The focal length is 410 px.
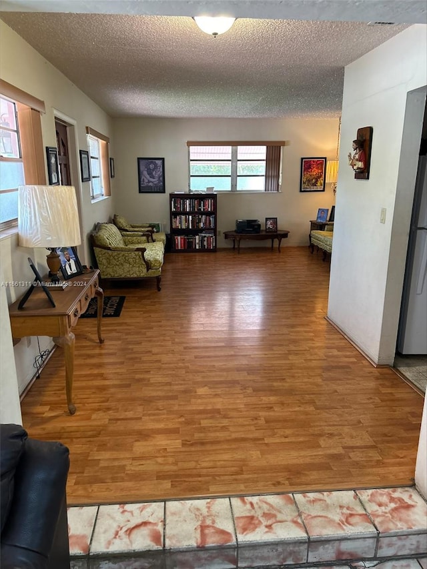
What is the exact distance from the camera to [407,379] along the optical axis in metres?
2.96

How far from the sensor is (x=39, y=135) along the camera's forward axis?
3.34m

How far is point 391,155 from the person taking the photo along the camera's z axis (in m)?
2.90

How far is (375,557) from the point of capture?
5.61 ft

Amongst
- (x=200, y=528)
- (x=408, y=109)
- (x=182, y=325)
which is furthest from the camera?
(x=182, y=325)

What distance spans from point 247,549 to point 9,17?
131 inches

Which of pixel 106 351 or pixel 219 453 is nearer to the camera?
pixel 219 453

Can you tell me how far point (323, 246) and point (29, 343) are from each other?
5352 mm

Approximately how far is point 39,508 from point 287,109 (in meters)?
6.59

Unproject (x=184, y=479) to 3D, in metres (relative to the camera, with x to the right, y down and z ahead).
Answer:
(-0.14, 0.95, 1.98)

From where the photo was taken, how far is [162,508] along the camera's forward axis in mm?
1777

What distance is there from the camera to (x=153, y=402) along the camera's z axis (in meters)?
2.66

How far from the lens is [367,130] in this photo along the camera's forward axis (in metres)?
3.23

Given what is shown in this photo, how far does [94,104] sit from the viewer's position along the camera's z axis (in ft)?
19.1

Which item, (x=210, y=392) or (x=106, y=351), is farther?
(x=106, y=351)

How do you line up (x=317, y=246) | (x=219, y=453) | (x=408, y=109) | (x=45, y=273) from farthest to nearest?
(x=317, y=246) > (x=45, y=273) > (x=408, y=109) > (x=219, y=453)

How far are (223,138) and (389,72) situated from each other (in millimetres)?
5270

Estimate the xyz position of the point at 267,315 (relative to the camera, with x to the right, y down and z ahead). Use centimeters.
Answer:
(58, 33, 434)

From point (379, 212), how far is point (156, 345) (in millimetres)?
2119

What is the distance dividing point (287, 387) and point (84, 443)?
1.38m

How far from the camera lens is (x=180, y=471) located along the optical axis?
2.03 meters

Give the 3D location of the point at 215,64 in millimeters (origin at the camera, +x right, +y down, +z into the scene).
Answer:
(22, -2044, 3777)

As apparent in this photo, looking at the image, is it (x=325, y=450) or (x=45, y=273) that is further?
(x=45, y=273)
